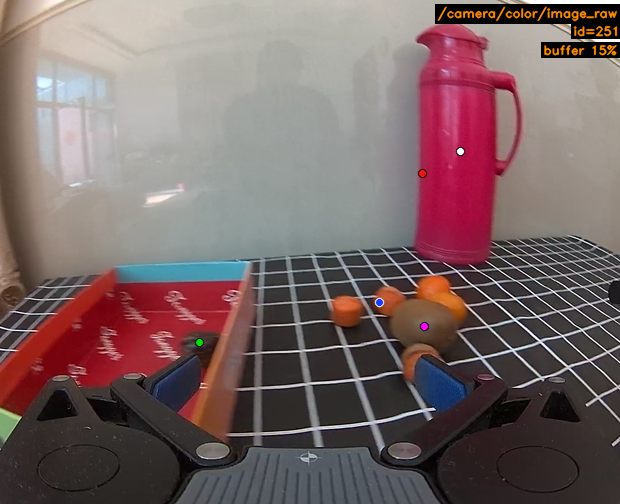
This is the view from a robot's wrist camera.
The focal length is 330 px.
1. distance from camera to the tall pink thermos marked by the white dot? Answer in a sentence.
The range from the camera to the tall pink thermos marked by the white dot is 42.6 cm.
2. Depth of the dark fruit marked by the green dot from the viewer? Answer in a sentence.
From where the picture was taken, the dark fruit marked by the green dot is about 23.9 cm away.
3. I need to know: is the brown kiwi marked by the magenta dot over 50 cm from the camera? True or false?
False
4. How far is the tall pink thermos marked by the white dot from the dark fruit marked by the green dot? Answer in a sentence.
The dark fruit marked by the green dot lies at a distance from the tall pink thermos marked by the white dot of about 41.9 cm.
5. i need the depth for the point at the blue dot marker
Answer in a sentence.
The range from the camera to the point at the blue dot marker is 32.9 cm.
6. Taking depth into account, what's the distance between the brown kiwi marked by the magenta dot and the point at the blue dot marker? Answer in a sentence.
The actual distance between the brown kiwi marked by the magenta dot and the point at the blue dot marker is close to 8.6 cm.
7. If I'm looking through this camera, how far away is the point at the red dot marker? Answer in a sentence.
Measured from the camera, the point at the red dot marker is 48.1 cm away.
